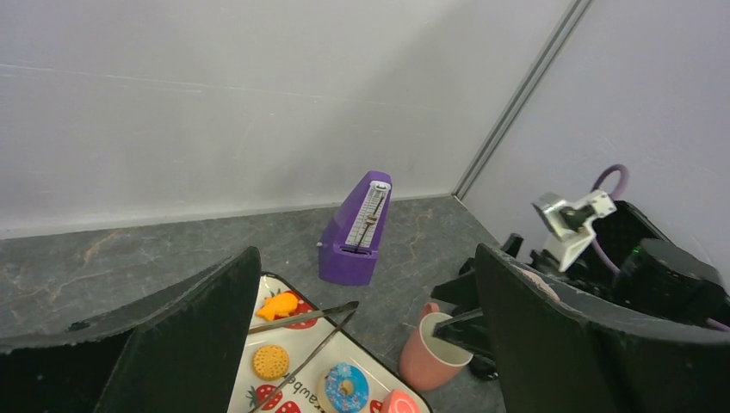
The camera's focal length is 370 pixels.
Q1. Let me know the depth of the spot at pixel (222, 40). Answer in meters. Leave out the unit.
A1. 0.503

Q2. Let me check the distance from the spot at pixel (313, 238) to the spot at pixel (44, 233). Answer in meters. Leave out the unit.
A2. 0.405

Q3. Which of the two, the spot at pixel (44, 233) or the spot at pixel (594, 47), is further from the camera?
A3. spot at pixel (594, 47)

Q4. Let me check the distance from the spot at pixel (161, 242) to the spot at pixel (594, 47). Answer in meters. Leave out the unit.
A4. 0.894

